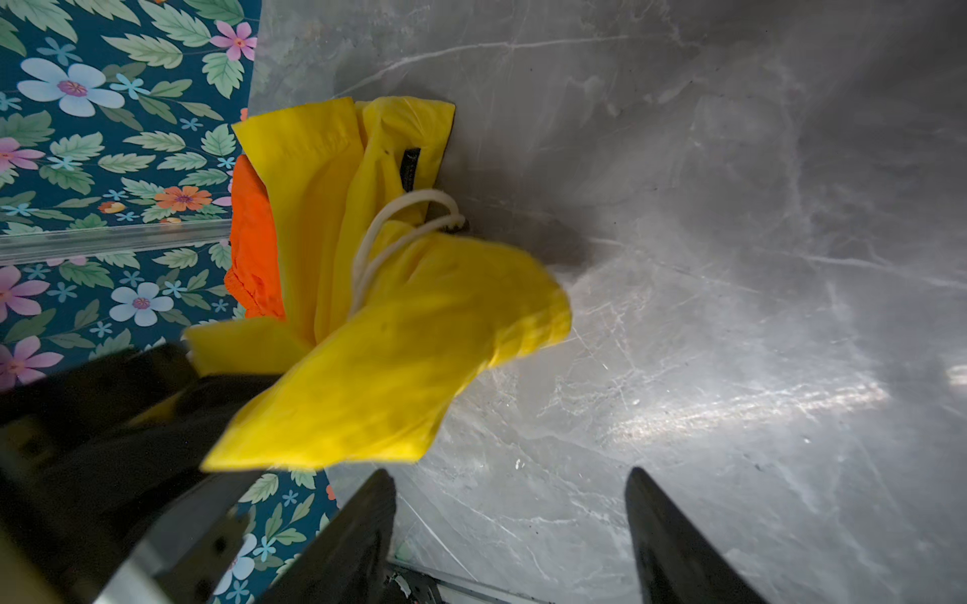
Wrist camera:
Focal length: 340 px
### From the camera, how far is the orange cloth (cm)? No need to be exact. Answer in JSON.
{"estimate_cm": 61}

